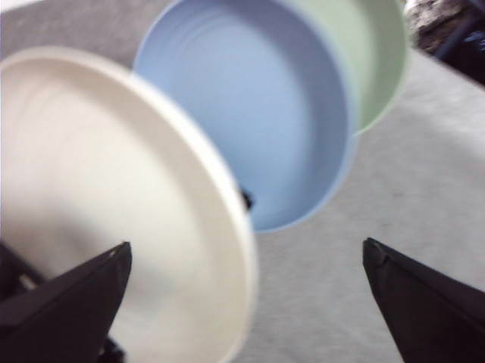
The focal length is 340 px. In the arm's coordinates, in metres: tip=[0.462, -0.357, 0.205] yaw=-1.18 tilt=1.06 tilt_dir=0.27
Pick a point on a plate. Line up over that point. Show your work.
Plate: pixel (98, 189)
Going straight down, the gripper lands at: (224, 308)
Offset right in the picture ≈ -0.082 m
Offset up in the picture ≈ 0.072 m
Picture right, in the arm's axes = (cos(yaw), sin(yaw)) = (cos(-1.18), sin(-1.18)) = (0.381, -0.925)
Picture up, in the arm's axes = (-sin(yaw), cos(yaw)) = (0.925, 0.381)
Move = offset right × picture right + offset up × picture up = -0.082 × (0.381, -0.925) + 0.072 × (0.925, 0.381) = (0.035, 0.103) m
New position = tip + move = (0.462, -0.357) + (0.035, 0.103) = (0.497, -0.254) m
Length of the move = √(0.035² + 0.103²) = 0.109 m
Lined up before the move (within 0.02 m)? 0.109 ≥ 0.02, so no
